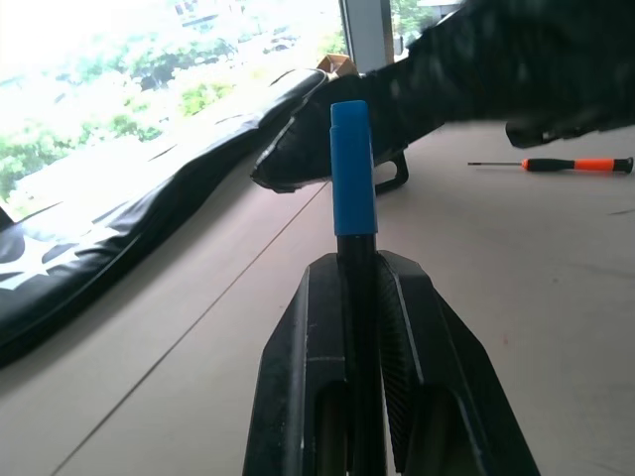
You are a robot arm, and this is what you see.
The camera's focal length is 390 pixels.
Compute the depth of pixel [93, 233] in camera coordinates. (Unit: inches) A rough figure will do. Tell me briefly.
Looks like 15 in.
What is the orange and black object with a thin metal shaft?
It is a screwdriver.
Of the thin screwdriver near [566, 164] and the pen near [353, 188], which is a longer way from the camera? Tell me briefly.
Looks like the thin screwdriver.
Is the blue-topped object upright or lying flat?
Upright
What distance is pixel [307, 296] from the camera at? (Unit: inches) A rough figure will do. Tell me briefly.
It's roughly 3 in from the lens.
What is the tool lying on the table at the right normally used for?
Turning screws
